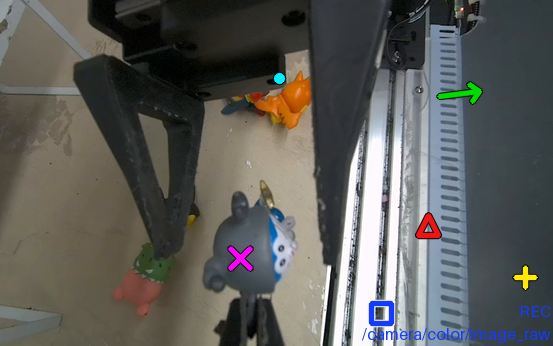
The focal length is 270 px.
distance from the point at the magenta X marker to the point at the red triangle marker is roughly 288 millimetres
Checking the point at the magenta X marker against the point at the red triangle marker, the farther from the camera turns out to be the point at the red triangle marker.
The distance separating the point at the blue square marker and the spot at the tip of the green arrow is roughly 280 millimetres.
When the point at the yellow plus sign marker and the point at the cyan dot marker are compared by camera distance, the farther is the point at the yellow plus sign marker.
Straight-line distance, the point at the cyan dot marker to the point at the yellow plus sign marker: 332 millimetres.
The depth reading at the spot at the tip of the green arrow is 354 millimetres.
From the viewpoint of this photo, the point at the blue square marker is 299 millimetres away.
